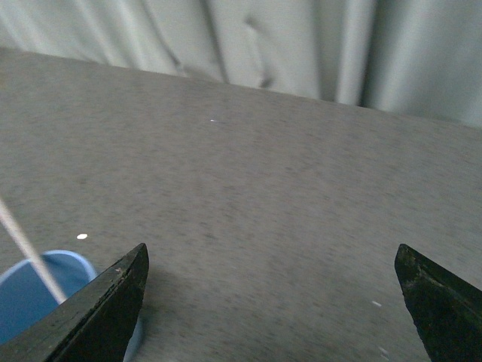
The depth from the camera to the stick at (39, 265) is 0.208m.
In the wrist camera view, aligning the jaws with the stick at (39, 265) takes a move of 0.150m to the left and 0.084m down.
